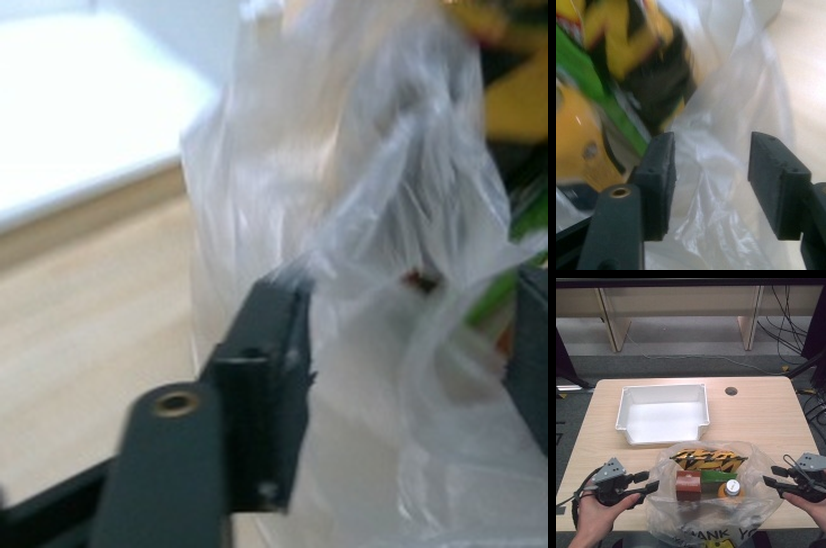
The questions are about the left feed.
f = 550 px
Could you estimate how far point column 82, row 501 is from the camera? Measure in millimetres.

70 mm

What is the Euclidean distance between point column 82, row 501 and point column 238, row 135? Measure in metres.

0.123 m

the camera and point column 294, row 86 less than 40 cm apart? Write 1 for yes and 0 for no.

1

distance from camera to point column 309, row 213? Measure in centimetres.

16.1 cm

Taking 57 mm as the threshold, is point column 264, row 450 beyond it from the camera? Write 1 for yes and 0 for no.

1

